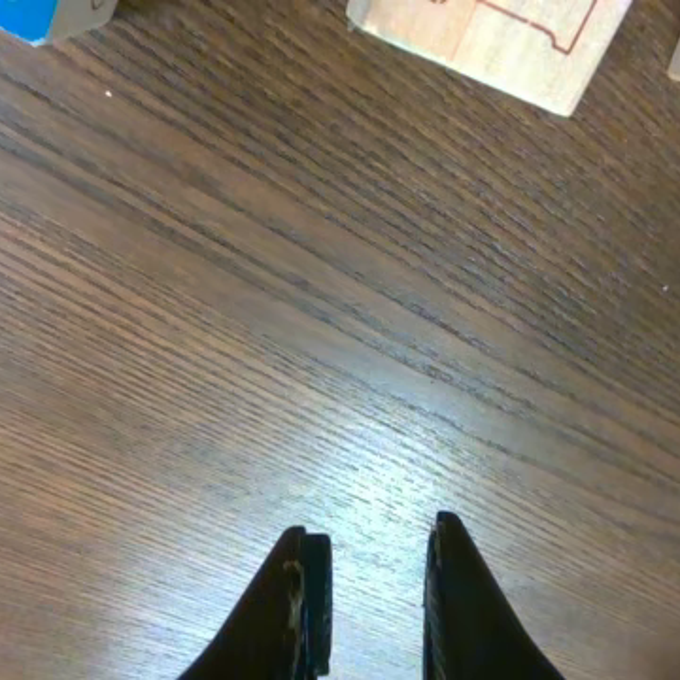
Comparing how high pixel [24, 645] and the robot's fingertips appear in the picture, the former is lower.
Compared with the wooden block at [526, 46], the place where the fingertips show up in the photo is lower.
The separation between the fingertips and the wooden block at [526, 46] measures 8cm.
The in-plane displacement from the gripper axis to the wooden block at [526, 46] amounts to 2cm right and 7cm up.
